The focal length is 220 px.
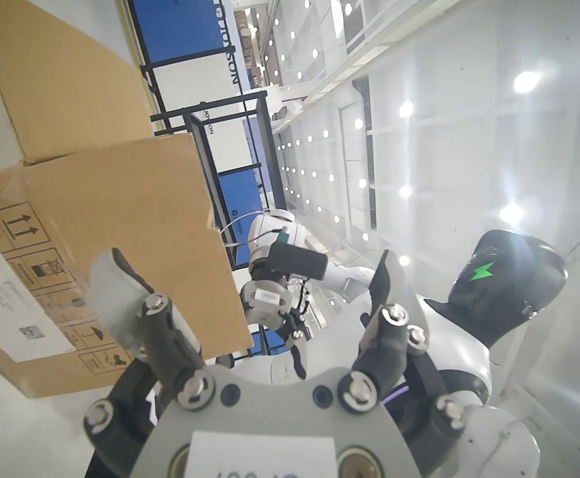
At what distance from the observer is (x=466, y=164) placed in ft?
11.860

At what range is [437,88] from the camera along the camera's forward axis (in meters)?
3.696

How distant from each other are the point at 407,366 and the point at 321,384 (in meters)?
0.042

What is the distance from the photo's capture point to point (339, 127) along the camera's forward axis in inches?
238.98

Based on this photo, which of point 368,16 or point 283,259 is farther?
point 368,16

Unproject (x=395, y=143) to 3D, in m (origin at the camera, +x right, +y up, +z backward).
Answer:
(2.645, 2.233, -4.740)

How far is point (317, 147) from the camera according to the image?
23.471 feet

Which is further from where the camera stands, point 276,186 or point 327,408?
point 276,186

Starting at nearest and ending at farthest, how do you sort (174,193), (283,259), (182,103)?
(174,193), (283,259), (182,103)

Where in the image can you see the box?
[113,204]

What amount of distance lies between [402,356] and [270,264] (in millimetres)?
178

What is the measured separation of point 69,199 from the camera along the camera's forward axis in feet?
0.500

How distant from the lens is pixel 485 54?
2915mm

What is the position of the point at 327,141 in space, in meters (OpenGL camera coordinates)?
(1.564, 3.162, -6.680)

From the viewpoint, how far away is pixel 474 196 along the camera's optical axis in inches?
142.56

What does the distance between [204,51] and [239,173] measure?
1427 mm

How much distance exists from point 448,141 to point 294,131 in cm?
509.4

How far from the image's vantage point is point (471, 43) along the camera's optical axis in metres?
3.039
